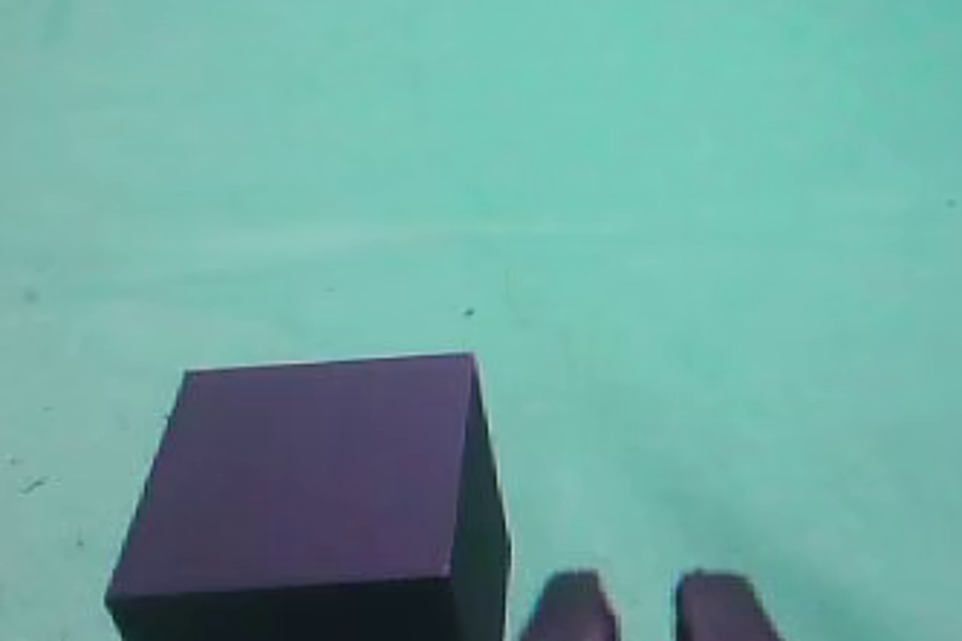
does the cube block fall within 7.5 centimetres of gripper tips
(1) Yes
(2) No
2
